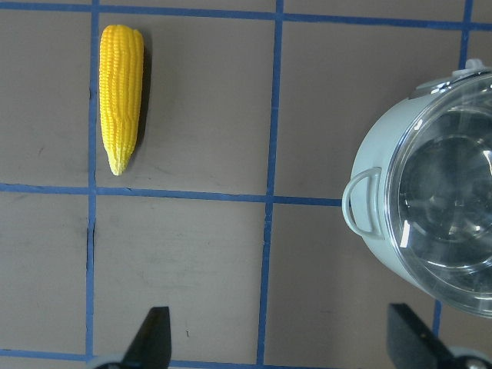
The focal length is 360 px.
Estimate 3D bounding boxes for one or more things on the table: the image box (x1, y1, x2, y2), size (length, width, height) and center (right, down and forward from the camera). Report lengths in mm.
1. yellow corn cob: [99, 25, 144, 175], [178, 48, 41], [-154, -104, 453] mm

